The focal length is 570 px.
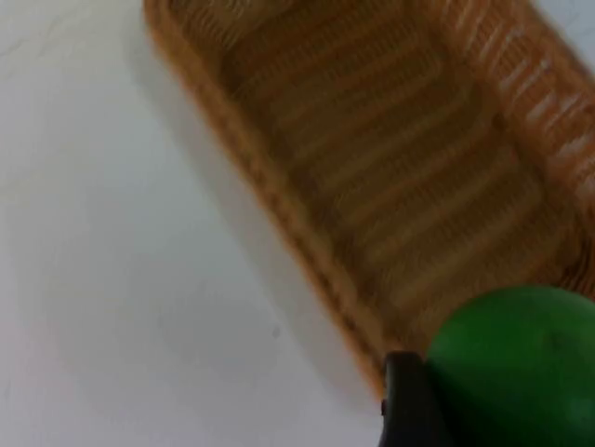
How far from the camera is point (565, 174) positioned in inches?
12.65

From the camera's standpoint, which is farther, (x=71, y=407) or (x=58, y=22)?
(x=58, y=22)

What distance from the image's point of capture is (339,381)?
32.1 centimetres

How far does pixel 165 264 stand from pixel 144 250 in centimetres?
1.6

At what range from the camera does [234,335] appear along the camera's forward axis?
33.0 cm

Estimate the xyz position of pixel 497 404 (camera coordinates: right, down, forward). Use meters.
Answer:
(0.032, 0.028, 0.094)

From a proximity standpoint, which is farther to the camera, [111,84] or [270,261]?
[111,84]

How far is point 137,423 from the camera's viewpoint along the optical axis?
1.036ft

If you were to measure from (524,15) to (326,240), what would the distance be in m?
0.163

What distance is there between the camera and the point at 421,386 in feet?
0.311

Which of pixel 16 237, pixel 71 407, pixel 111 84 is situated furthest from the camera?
pixel 111 84

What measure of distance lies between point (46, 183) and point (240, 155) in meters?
0.142

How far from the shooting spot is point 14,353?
329mm

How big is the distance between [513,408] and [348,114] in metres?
0.283

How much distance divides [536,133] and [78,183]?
0.909 ft

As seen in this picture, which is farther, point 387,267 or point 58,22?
point 58,22

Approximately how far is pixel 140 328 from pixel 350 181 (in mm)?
150

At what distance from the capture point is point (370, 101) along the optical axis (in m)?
0.358

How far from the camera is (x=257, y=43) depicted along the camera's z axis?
374 mm

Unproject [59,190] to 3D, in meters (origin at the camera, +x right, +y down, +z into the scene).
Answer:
(-0.151, -0.027, 0.359)

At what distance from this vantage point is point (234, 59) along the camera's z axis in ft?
1.216

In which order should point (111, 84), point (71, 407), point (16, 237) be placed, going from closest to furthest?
point (71, 407) < point (16, 237) < point (111, 84)

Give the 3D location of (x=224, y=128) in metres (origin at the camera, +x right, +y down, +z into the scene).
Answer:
(-0.041, -0.056, 0.304)
